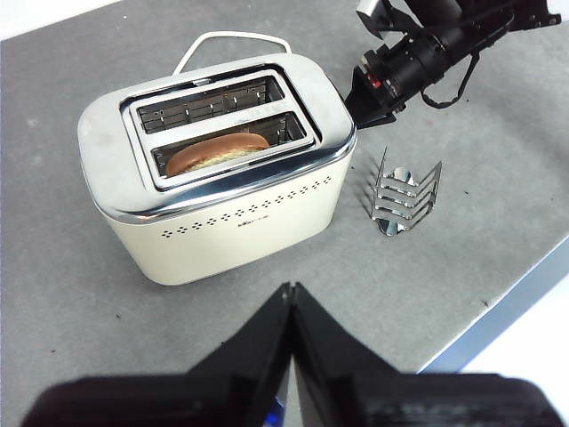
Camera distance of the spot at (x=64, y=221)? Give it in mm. It's roughly 515 mm from the lens.
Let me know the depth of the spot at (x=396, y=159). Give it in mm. 597 mm from the camera.
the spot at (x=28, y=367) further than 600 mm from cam Nope
